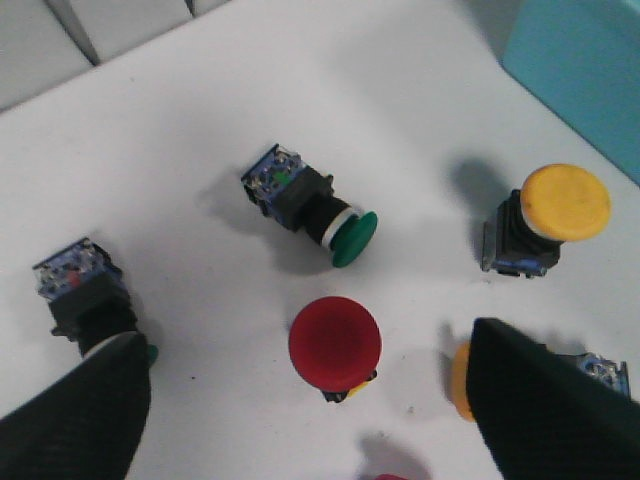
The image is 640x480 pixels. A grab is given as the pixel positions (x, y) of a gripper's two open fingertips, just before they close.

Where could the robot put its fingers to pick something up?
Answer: [[278, 247], [340, 178]]

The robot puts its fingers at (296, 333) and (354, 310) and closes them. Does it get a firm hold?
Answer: No

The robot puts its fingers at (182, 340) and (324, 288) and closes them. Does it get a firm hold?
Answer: No

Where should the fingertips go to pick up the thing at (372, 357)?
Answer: [[270, 349], [397, 351]]

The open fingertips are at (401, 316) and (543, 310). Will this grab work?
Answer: No

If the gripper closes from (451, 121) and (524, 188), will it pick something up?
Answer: No

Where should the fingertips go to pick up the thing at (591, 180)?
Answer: [[496, 182], [590, 266]]

